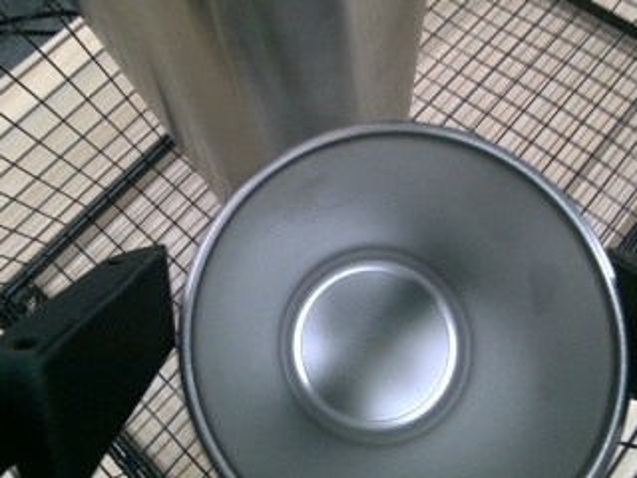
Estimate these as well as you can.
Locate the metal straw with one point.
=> Metal straw not found
